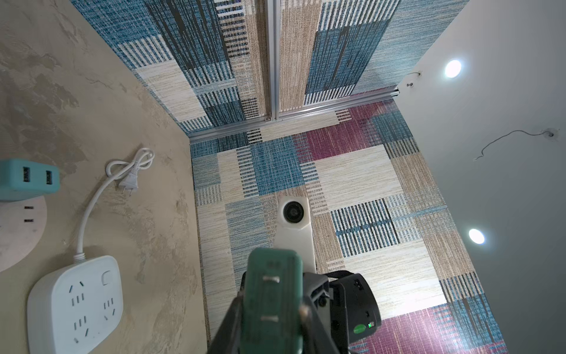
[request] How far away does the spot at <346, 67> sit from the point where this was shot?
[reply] About 699 millimeters from the camera.
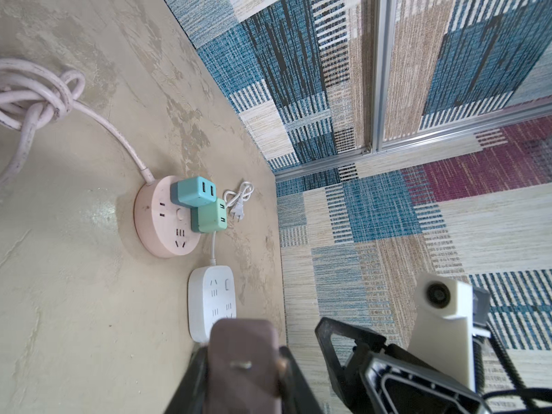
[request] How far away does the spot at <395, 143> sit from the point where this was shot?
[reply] About 869 millimeters from the camera.
